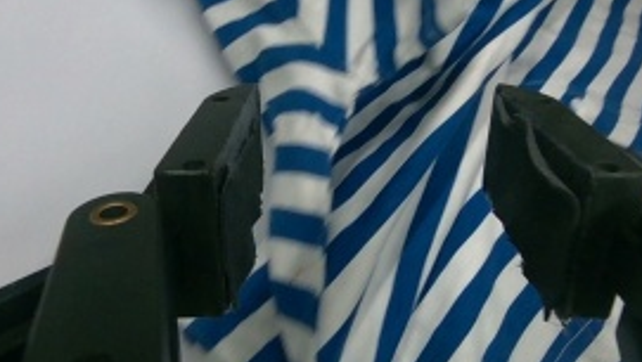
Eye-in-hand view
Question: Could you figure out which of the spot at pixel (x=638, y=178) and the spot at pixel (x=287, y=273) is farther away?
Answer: spot at pixel (x=287, y=273)

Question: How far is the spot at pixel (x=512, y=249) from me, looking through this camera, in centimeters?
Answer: 18.8

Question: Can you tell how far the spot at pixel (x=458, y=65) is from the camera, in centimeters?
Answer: 21.7

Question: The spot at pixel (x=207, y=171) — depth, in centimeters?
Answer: 7.7

